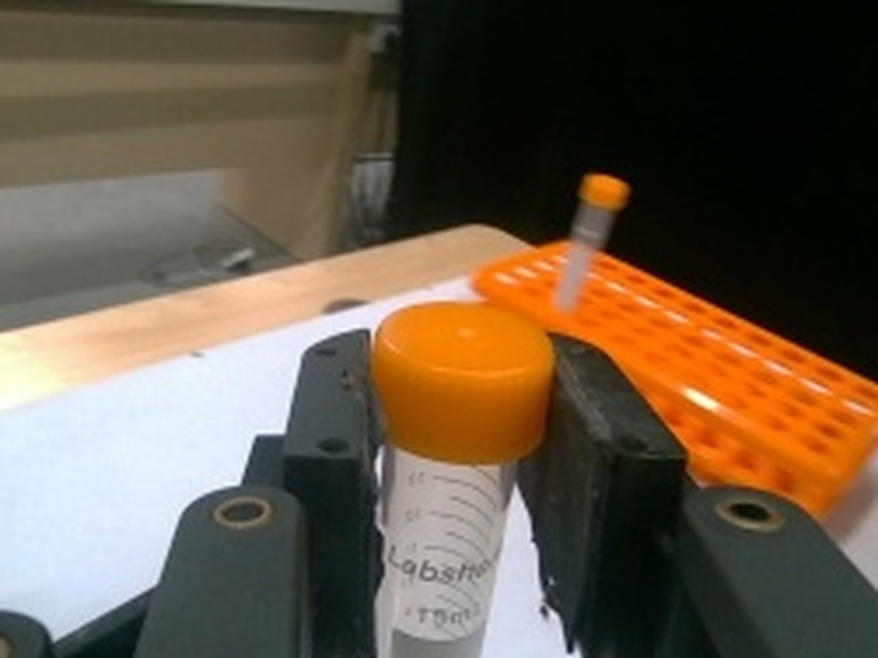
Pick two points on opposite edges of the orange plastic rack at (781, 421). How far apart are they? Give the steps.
Actual size ≈ 23.9 cm
Edges: (472, 280), (863, 468)
Apparent size = √((863 − 472)² + (468 − 280)²) = 434 px
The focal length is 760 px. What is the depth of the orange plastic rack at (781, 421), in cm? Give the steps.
Depth = focal length × actual size / apparent size = 760 × 23.9 / 434 = 41.9 cm
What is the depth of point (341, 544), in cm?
7.9
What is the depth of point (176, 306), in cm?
53.2
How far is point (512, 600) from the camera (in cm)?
32.9
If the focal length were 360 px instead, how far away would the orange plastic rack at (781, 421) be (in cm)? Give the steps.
Depth = focal length × actual size / apparent size = 360 × 23.9 / 434 = 19.8 cm
